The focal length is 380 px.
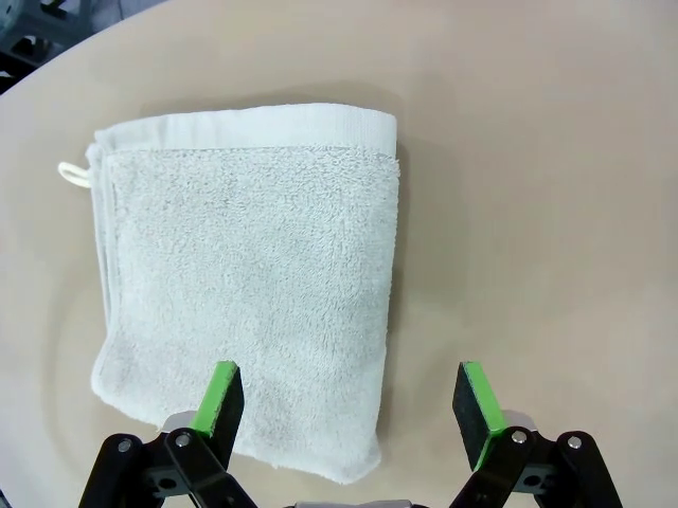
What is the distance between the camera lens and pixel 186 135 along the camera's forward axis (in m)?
0.17

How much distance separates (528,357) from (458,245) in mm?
70

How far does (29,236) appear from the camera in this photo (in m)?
0.24

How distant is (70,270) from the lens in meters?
0.23

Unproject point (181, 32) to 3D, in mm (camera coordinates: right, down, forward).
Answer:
(-94, -137, 183)

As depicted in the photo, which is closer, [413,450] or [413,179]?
[413,179]

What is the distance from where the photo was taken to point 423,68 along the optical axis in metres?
0.16

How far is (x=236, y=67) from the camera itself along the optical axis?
0.18 meters

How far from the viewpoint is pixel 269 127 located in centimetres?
15.9

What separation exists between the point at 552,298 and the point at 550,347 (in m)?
0.03

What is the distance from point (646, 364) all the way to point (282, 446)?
0.21 metres

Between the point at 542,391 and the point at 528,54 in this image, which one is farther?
the point at 542,391

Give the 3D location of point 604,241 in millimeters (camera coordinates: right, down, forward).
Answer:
(131, -11, 158)

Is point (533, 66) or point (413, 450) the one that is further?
point (413, 450)

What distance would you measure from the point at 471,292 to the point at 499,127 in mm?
80

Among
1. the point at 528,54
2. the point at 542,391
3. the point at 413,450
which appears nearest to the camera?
the point at 528,54

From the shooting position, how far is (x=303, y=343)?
17.8 cm

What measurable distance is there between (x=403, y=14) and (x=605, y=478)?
0.658ft

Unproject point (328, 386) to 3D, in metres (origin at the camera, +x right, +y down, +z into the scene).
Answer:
(-0.006, 0.059, 0.178)

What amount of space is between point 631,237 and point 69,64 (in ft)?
1.24

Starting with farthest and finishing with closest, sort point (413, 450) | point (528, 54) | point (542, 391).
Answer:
point (413, 450) > point (542, 391) > point (528, 54)

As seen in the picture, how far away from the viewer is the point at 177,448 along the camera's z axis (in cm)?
8.6

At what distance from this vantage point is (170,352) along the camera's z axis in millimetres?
203
